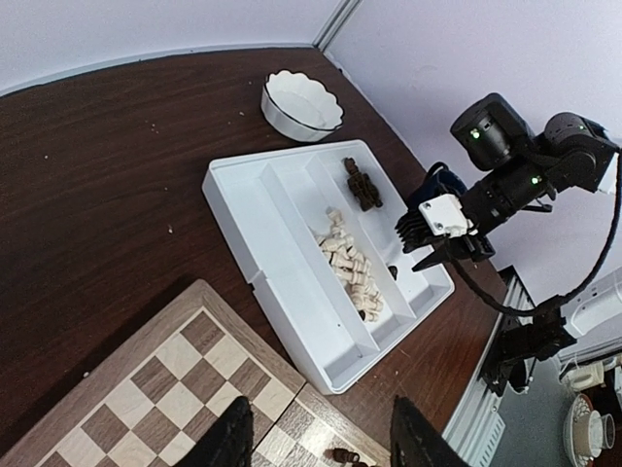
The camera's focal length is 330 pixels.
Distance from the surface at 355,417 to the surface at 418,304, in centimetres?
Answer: roughly 19.5 centimetres
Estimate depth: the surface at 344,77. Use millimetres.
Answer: Roughly 666 millimetres from the viewpoint.
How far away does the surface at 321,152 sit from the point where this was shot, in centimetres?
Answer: 44.4 centimetres or so.
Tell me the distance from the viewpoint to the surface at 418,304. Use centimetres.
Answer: Somewhere near 45.6 centimetres.
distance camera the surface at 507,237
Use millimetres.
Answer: Around 657 millimetres.
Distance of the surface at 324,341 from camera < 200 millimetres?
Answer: No
